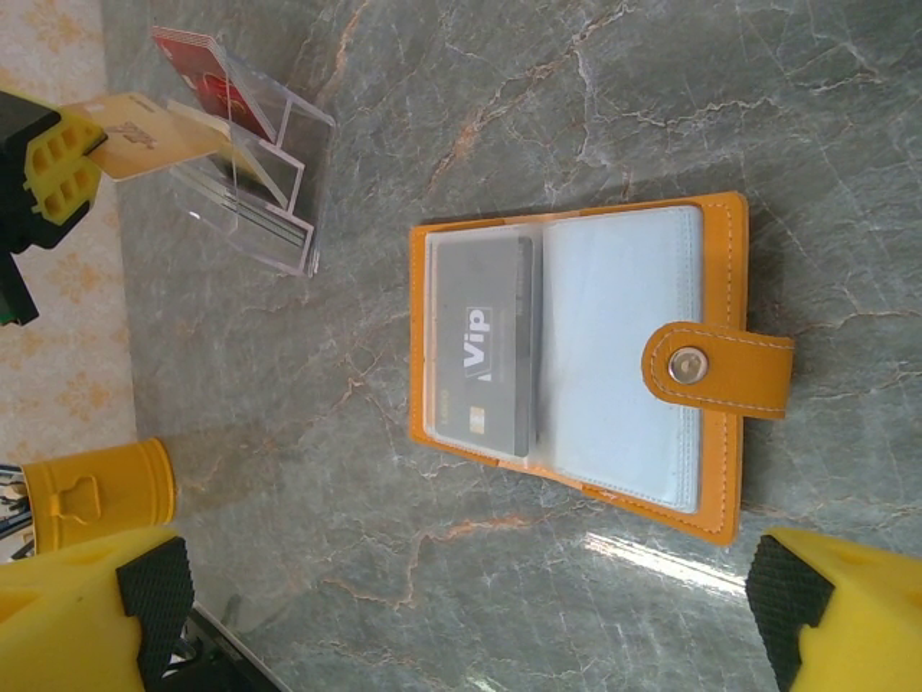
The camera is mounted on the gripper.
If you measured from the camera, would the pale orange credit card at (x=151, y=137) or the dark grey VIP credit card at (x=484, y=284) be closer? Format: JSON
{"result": "dark grey VIP credit card"}

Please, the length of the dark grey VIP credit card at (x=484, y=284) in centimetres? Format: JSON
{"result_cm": 8.9}

